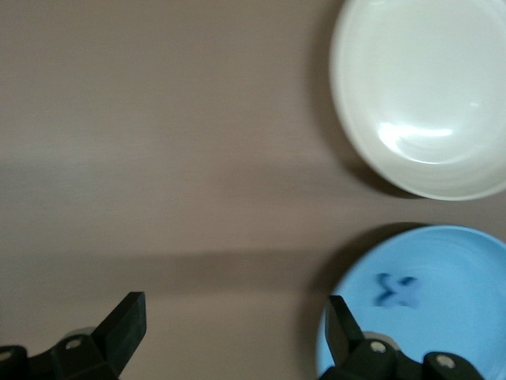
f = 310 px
If the blue cross-shaped letter seen at (399, 292) were pushed farther away from the gripper in the camera view, which side of the gripper would it end up on, left or right?
A: right B: left
A
From the camera's view, which side of the blue cross-shaped letter seen at (399, 292), right or left, is farther from the gripper?
A: right B: left
A
